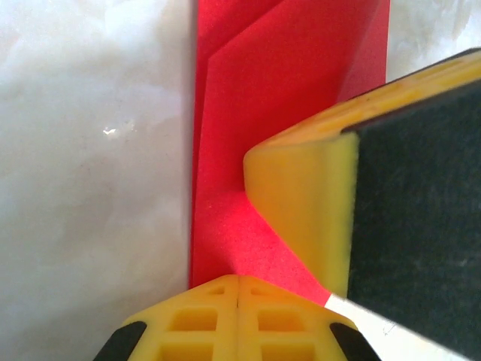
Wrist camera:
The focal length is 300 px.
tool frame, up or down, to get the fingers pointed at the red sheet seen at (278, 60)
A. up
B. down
A

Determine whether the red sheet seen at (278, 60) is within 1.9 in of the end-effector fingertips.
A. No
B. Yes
A

